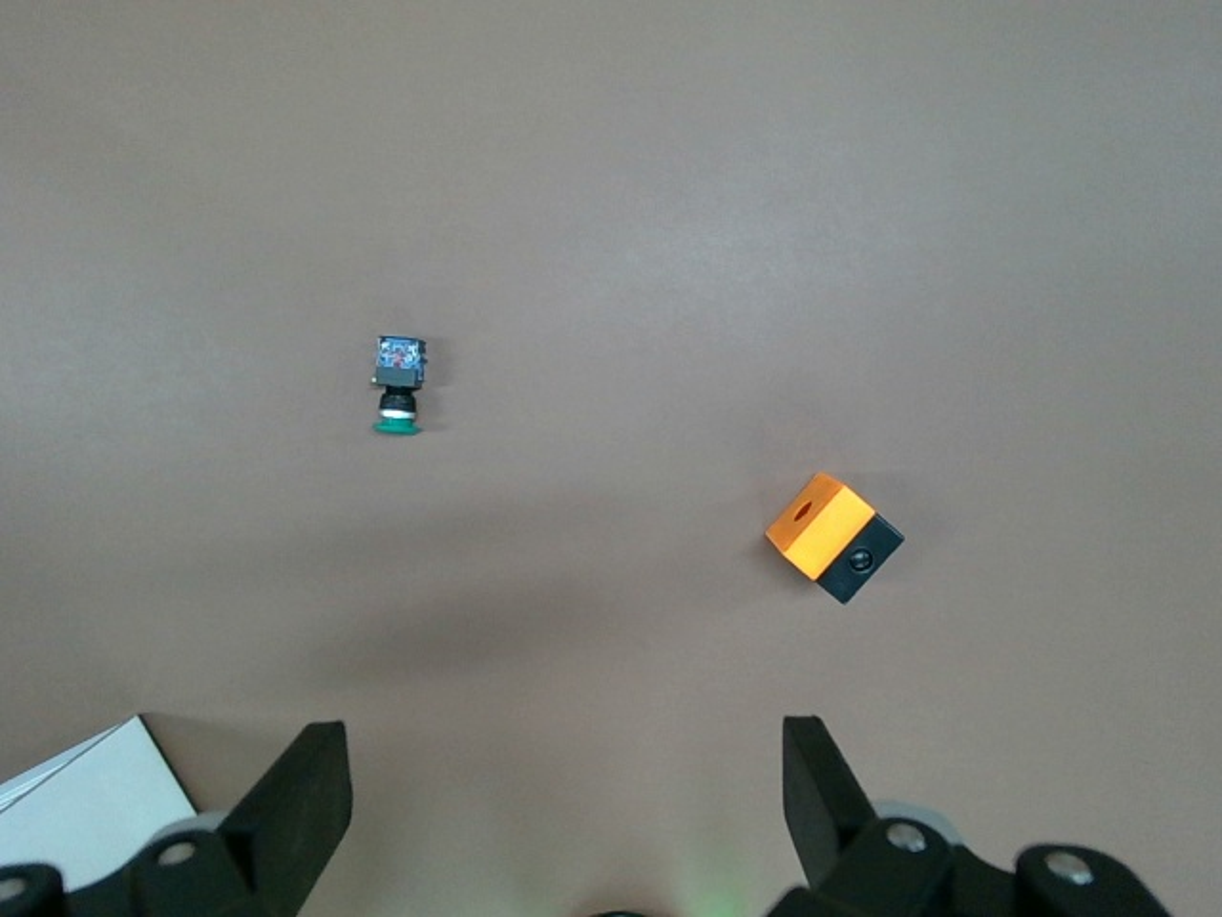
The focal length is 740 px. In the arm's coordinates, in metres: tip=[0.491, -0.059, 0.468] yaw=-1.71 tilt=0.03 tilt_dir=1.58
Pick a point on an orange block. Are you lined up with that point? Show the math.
Orange block: at (835, 537)
Going straight down, the gripper lands at: (614, 463)
Error right in the picture: about 0.171 m
Error up in the picture: about -0.051 m
Picture right, in the arm's axes = (cos(yaw), sin(yaw)) = (cos(-1.71), sin(-1.71)) = (-0.139, -0.990)
Picture up, in the arm's axes = (-sin(yaw), cos(yaw)) = (0.990, -0.139)
Move = error right * picture right + error up * picture up = 0.171 * (-0.139, -0.990) + (-0.051) * (0.990, -0.139) = (-0.074, -0.162) m
Goal = tip + move = (0.491, -0.059) + (-0.074, -0.162) = (0.417, -0.221) m
Distance to move = sqrt((-0.074)^2 + (-0.162)^2) = 0.178 m
Lined up (within 0.02 m)? 0.178 >= 0.02, so no
